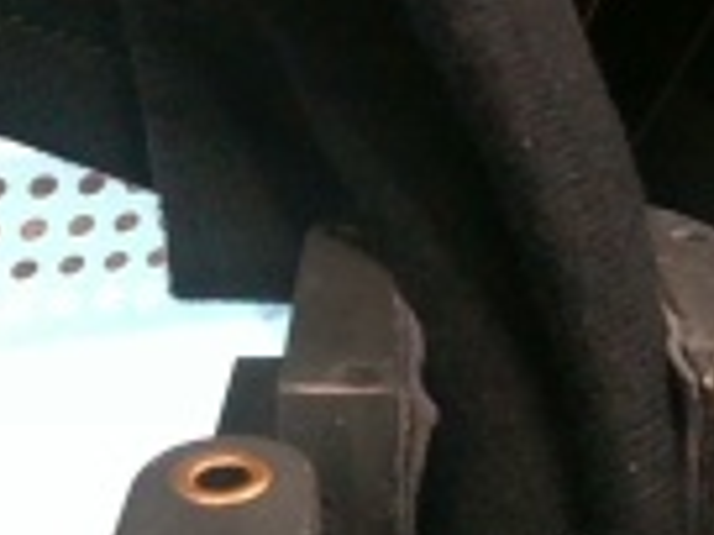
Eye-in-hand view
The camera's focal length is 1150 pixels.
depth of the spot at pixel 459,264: 8.5 centimeters
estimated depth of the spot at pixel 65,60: 10.5 centimeters
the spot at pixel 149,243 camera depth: 37.1 centimeters
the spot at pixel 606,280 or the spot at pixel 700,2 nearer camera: The spot at pixel 606,280
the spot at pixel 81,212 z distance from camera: 34.8 centimeters
